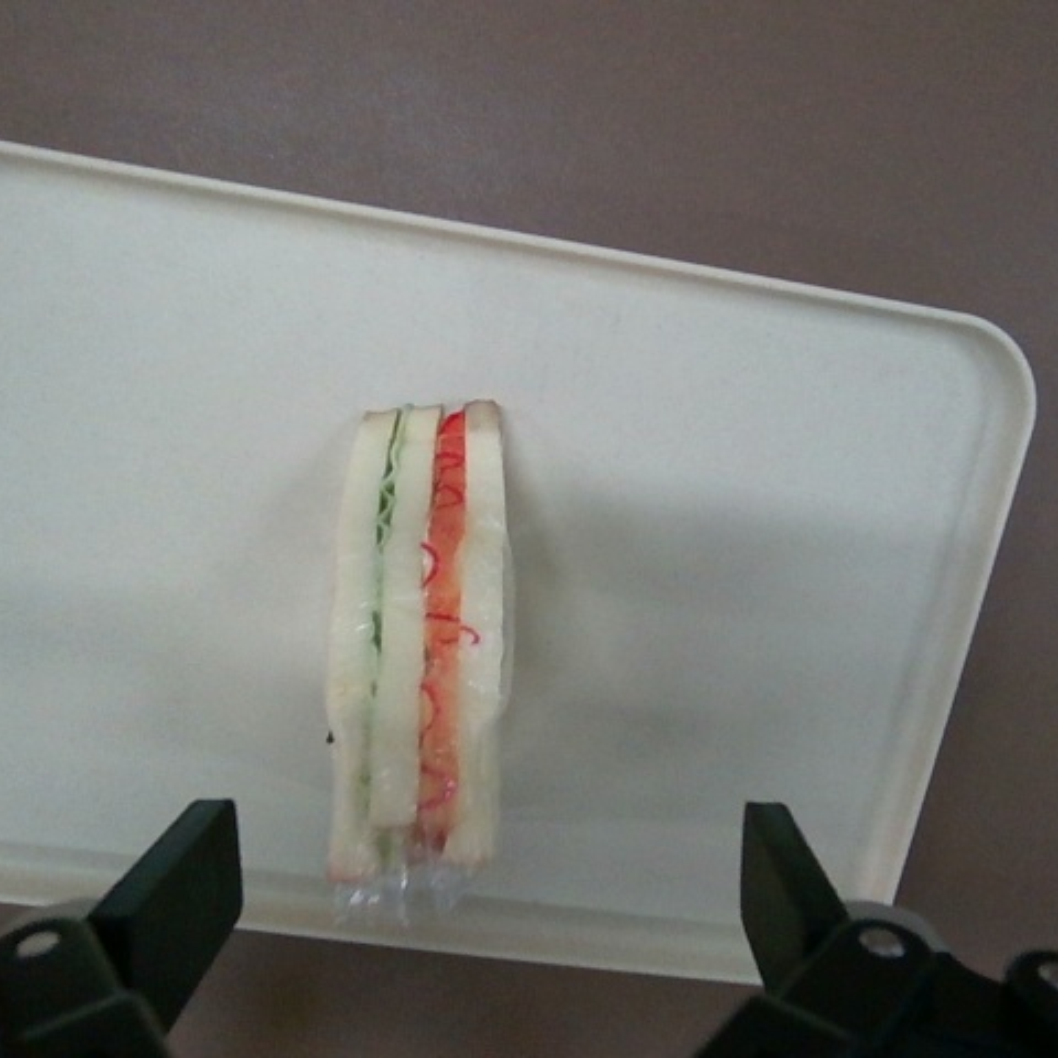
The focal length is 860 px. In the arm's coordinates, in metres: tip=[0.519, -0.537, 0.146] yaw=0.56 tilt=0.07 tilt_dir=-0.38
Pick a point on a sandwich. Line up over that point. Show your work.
Sandwich: pixel (419, 640)
Going straight down, the gripper lands at: (505, 661)
Error right in the image ~ -0.025 m
Error up in the image ~ 0.006 m
Image right, in the arm's axes = (cos(yaw), sin(yaw)) = (cos(0.56), sin(0.56)) = (0.847, 0.531)
Image up, in the arm's axes = (-sin(yaw), cos(yaw)) = (-0.531, 0.847)
Move = error right * image right + error up * image up = -0.025 * (0.847, 0.531) + 0.006 * (-0.531, 0.847) = (-0.024, -0.008) m
Goal = tip + move = (0.519, -0.537) + (-0.024, -0.008) = (0.495, -0.545) m
Length of the move = sqrt((-0.024)**2 + (-0.008)**2) = 0.025 m
Lined up before moving (within 0.02 m)? 0.025 >= 0.02, so no
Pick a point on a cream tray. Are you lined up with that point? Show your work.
Cream tray: pixel (732, 508)
Going straight down, the gripper lands at: (505, 661)
Error right in the image ~ 0.081 m
Error up in the image ~ 0.031 m
Image right, in the arm's axes = (cos(yaw), sin(yaw)) = (cos(0.56), sin(0.56)) = (0.847, 0.531)
Image up, in the arm's axes = (-sin(yaw), cos(yaw)) = (-0.531, 0.847)
Move = error right * image right + error up * image up = 0.081 * (0.847, 0.531) + 0.031 * (-0.531, 0.847) = (0.052, 0.069) m
Goal = tip + move = (0.519, -0.537) + (0.052, 0.069) = (0.571, -0.468) m
Length of the move = sqrt(0.052**2 + 0.069**2) = 0.086 m
Lined up (within 0.02 m)? 0.086 >= 0.02, so no
